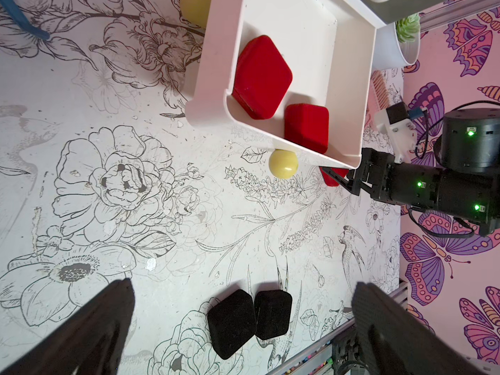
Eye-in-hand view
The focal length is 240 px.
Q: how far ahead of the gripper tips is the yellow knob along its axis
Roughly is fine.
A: 14 centimeters
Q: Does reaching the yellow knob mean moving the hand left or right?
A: right
